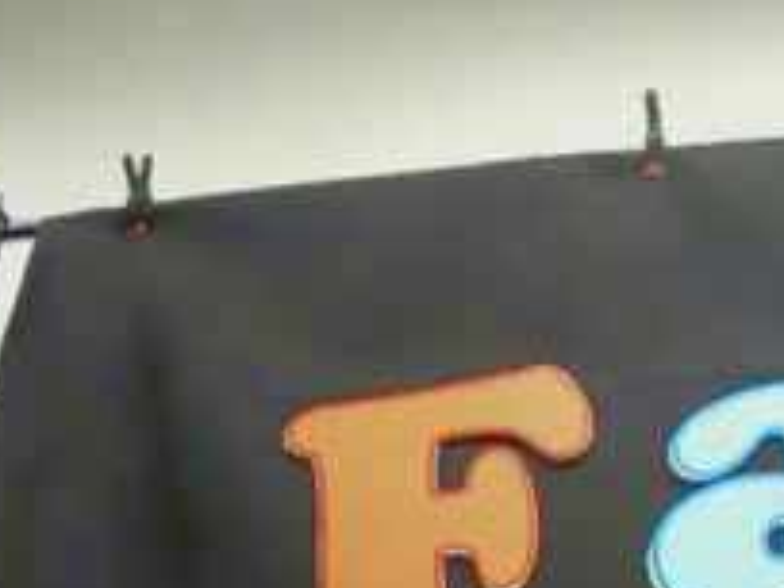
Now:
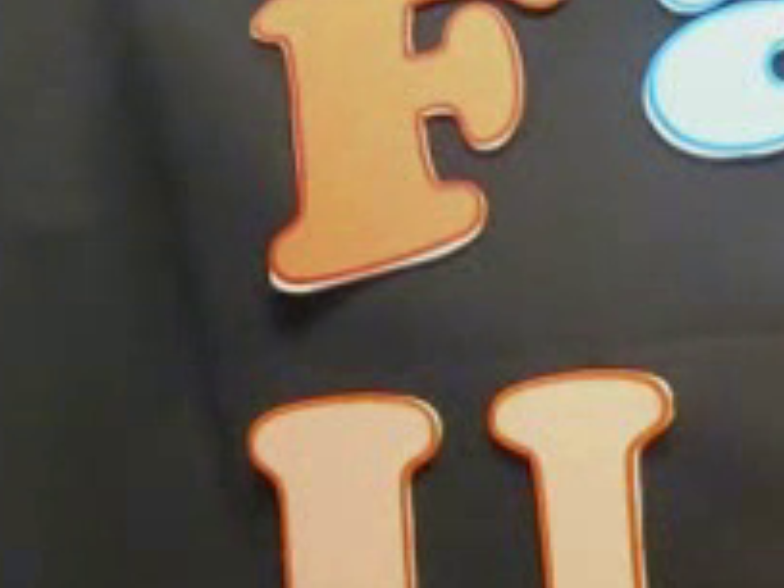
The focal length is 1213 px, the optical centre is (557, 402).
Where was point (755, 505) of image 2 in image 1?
out of view
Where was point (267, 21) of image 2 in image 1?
[300, 434]
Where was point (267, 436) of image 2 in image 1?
out of view
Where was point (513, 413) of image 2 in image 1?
out of view
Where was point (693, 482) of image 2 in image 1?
out of view
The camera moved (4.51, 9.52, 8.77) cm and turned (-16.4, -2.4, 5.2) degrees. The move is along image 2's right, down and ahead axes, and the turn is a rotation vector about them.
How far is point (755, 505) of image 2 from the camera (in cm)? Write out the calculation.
In image 1: out of view, so can't triangulate
Depth by eye: about 68.9 cm
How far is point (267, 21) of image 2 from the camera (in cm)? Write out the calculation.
In image 1: (300, 434)
Lens distortion: too large to triangulate
Depth by eye: about 85.7 cm
